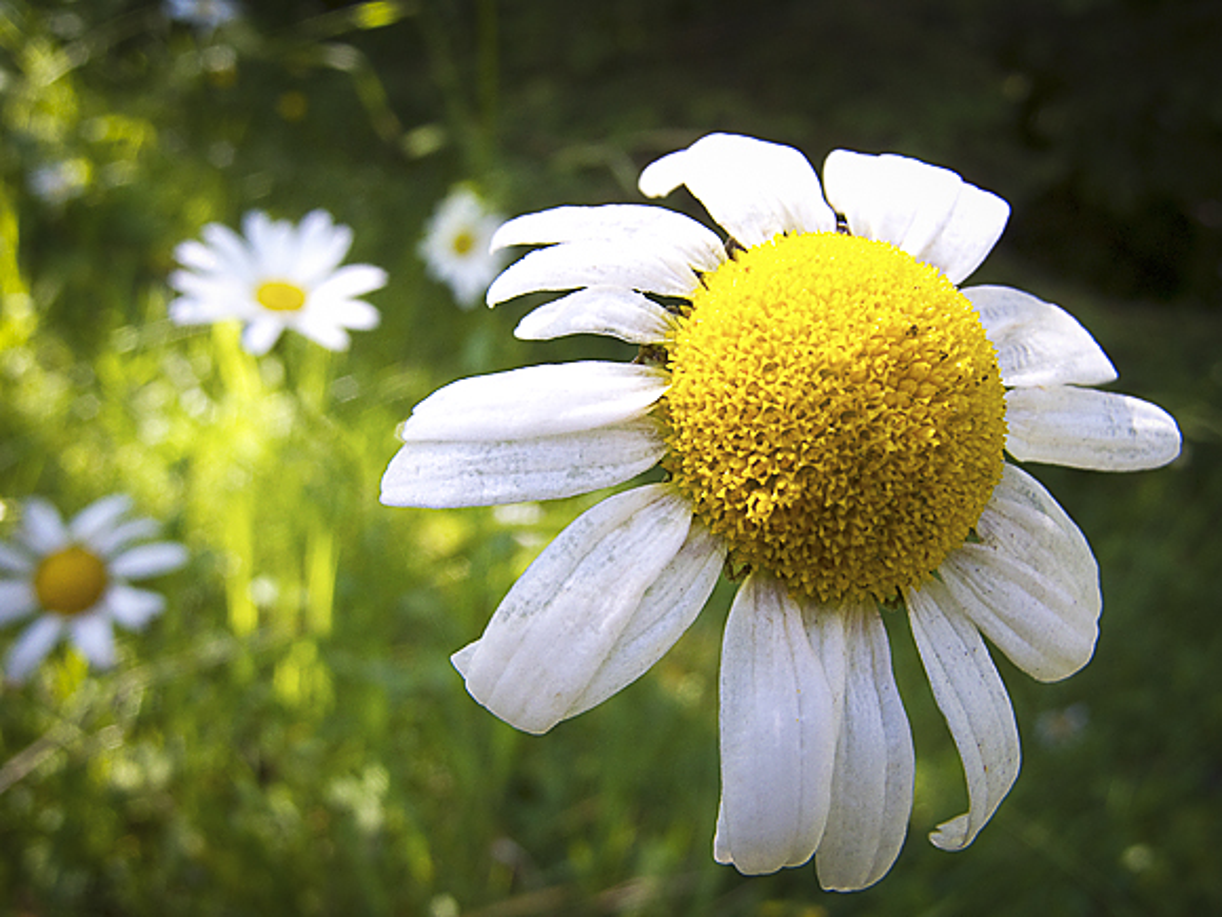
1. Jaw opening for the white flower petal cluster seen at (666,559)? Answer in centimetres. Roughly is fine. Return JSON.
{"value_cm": 4}
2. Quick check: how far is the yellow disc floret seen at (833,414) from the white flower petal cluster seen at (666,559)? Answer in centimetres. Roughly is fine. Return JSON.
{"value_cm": 1}
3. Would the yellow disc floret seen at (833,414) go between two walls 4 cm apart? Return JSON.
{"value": true}
